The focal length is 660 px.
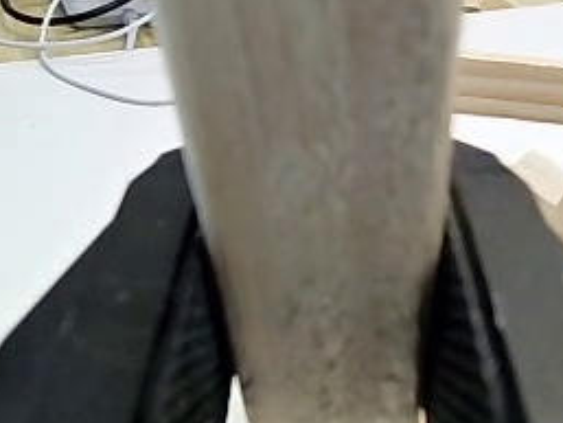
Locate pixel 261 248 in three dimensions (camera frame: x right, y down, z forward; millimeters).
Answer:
(-2, 4, 67)

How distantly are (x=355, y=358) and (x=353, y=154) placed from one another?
27 millimetres

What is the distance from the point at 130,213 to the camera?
7.4cm

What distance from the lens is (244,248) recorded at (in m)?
0.07

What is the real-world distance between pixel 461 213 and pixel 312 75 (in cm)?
2.4

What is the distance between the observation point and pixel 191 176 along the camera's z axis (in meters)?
0.07

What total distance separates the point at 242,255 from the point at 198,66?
0.02m

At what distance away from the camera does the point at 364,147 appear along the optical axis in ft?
0.20

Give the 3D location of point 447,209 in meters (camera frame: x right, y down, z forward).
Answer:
(0.018, 0.000, 0.071)

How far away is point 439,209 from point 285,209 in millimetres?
15

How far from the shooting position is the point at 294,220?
0.07 m

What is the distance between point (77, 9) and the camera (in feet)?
1.75

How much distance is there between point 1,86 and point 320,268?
440mm

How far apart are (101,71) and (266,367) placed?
44.0 cm

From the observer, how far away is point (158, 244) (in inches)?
2.75

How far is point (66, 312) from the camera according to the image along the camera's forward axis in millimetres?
64

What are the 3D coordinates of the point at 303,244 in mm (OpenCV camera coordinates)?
(2, 3, 67)

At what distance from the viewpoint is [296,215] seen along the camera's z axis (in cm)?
6.5
